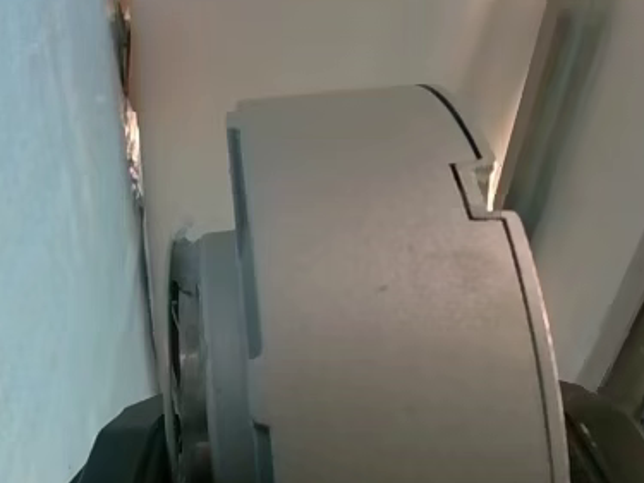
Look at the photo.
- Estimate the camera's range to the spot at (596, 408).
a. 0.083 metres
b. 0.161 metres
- a
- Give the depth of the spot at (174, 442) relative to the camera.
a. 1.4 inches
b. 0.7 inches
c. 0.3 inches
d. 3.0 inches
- d
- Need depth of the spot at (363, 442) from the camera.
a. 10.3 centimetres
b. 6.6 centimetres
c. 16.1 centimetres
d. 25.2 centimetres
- b
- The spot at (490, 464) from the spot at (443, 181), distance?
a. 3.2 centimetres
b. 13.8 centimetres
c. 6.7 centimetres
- a
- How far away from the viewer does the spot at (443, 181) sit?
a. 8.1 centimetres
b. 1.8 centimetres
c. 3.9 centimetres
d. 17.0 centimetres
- a
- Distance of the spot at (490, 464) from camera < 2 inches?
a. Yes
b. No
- b
